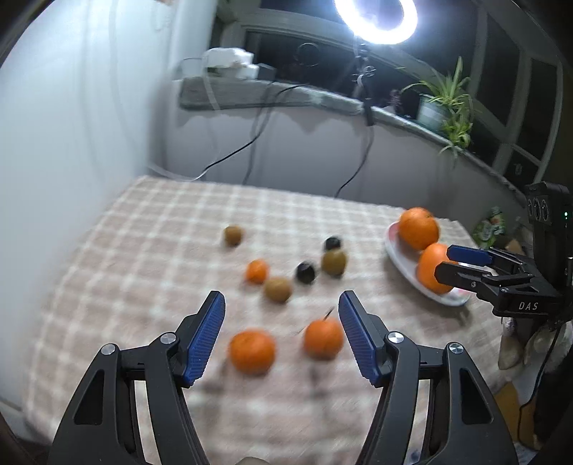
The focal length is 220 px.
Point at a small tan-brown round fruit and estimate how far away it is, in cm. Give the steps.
Position in the image: (277, 288)
Endpoints: (264, 290), (292, 290)
Apparent size = 292 - 264 = 28 px
Physical size: about 2.8 cm
Depth = focal length * physical size / apparent size = 220 * 2.8 / 28 = 22.0 cm
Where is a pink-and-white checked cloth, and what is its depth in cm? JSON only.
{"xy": [152, 259], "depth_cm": 23.2}
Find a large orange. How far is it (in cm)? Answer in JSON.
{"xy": [418, 230], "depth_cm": 27.8}
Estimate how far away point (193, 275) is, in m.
0.23
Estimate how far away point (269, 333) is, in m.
0.19
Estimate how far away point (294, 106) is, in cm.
43.4
